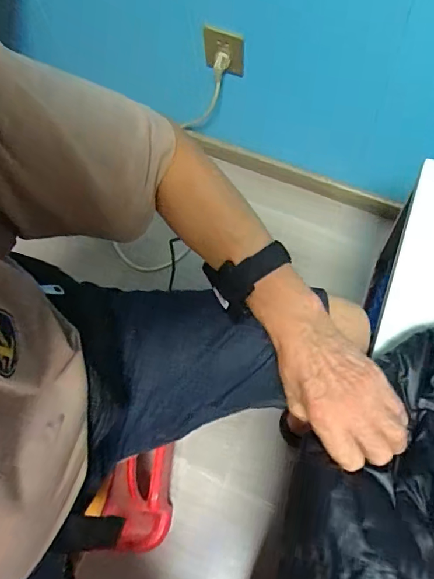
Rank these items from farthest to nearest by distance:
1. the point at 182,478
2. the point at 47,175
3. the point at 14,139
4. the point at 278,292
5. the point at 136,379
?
the point at 182,478, the point at 136,379, the point at 278,292, the point at 47,175, the point at 14,139

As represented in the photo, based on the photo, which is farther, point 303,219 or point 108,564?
point 303,219

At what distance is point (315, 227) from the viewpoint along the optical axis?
1.03m

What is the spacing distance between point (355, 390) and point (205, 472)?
569mm

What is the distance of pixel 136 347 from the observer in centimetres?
50.2

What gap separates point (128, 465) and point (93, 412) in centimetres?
29.5

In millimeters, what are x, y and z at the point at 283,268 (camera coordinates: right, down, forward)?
(59, -20, 386)

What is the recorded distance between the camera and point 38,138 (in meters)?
0.27

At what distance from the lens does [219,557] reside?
80.6 cm

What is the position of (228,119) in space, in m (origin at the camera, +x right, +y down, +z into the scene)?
(0.030, -0.412, 1.033)

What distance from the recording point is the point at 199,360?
49.2 cm

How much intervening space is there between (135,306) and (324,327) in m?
0.24

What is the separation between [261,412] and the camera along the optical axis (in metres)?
0.88

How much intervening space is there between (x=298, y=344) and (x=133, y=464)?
42.2cm

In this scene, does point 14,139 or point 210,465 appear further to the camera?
point 210,465

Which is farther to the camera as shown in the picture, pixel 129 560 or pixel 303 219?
pixel 303 219

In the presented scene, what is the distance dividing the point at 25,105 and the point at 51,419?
0.761 ft

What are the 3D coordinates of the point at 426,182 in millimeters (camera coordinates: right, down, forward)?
(309, -158, 608)

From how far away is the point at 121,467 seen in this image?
0.66m

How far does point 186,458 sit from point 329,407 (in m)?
0.57

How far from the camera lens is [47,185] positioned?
299 mm

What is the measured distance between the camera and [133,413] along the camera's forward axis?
0.51 m

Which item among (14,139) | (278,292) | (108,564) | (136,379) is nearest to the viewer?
(14,139)
